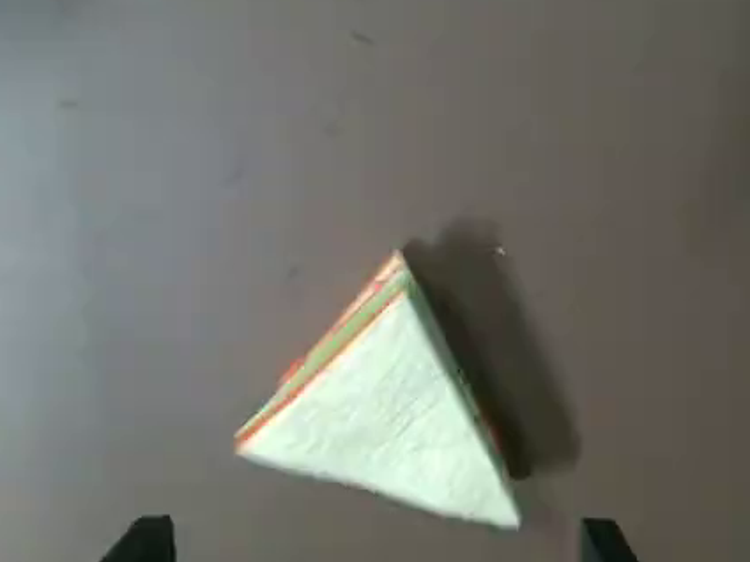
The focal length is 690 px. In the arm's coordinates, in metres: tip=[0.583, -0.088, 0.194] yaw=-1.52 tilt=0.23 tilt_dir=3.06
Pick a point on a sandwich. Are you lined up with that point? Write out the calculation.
Sandwich: pixel (382, 400)
Going straight down, the gripper lands at: (411, 297)
Offset right in the picture ≈ -0.012 m
Offset up in the picture ≈ -0.047 m
Picture right, in the arm's axes = (cos(yaw), sin(yaw)) = (cos(-1.52), sin(-1.52)) = (0.051, -0.999)
Picture up, in the arm's axes = (-sin(yaw), cos(yaw)) = (0.999, 0.051)
Move = offset right · picture right + offset up · picture up = -0.012 · (0.051, -0.999) + (-0.047) · (0.999, 0.051) = (-0.048, 0.010) m
New position = tip + move = (0.583, -0.088) + (-0.048, 0.010) = (0.535, -0.078) m
Distance to move = √((-0.048)² + 0.010²) = 0.049 m
Lined up (within 0.02 m)? 0.049 ≥ 0.02, so no
